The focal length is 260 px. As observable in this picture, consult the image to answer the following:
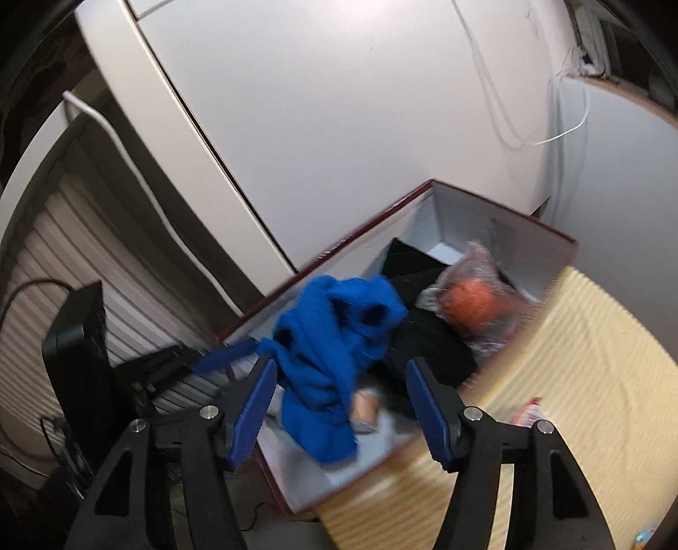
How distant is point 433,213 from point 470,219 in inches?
2.23

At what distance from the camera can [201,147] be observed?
15.6cm

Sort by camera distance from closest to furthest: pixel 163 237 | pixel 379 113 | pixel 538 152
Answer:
pixel 379 113, pixel 163 237, pixel 538 152

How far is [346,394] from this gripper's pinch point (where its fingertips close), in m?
0.059

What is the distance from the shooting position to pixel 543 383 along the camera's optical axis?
18.7 cm

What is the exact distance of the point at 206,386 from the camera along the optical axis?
1.562 ft

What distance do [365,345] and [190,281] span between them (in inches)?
12.10

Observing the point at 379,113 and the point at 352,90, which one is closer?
the point at 352,90

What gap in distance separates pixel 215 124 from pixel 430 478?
346 mm

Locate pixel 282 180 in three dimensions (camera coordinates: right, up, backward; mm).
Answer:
(-51, 100, -211)

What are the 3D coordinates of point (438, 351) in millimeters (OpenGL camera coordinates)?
(87, -52, -218)

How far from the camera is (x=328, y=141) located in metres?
0.207

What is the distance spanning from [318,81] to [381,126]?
8.0 cm

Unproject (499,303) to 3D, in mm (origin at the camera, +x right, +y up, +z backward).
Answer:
(141, -9, -202)

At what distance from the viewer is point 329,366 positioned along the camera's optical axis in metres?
0.174

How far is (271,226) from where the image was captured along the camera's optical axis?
232 millimetres

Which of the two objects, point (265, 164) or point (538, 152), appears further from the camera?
point (538, 152)

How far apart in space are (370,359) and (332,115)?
0.682 ft

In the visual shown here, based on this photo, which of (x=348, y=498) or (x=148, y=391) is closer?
(x=148, y=391)

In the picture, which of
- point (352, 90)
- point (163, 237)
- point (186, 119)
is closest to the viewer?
point (186, 119)

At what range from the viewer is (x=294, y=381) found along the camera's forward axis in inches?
7.20

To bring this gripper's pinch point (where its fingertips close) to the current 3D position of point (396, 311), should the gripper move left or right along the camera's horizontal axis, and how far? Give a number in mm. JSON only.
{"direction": "right", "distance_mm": 38}

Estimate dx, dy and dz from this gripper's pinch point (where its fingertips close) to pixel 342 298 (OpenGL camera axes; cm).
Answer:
(0.0, 3.3, -5.5)

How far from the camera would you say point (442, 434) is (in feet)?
0.221

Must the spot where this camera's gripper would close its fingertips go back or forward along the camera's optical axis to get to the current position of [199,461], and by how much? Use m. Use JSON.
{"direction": "back", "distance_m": 0.078}

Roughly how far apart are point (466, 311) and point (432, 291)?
39 mm

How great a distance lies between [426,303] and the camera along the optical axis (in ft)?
0.772
